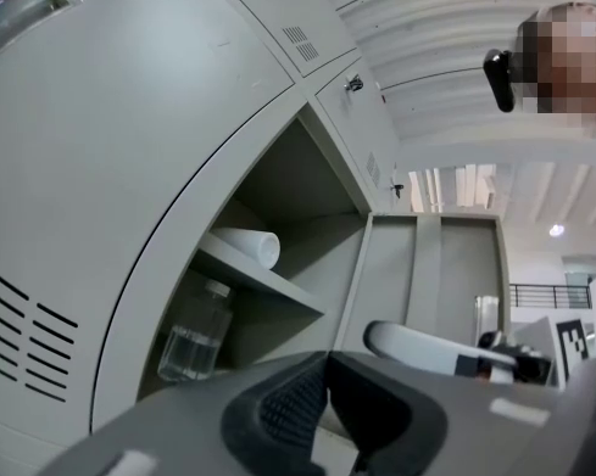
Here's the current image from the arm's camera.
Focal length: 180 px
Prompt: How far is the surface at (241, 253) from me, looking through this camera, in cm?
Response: approximately 21.6 cm

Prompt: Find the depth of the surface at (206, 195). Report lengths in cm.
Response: approximately 13.8 cm

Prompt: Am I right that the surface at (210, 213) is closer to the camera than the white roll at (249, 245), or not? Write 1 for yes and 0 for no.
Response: 1

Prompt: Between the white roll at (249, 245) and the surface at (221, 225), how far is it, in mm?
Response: approximately 318 mm

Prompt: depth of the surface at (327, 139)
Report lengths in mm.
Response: approximately 271 mm

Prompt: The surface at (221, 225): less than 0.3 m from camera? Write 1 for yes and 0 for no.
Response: 0

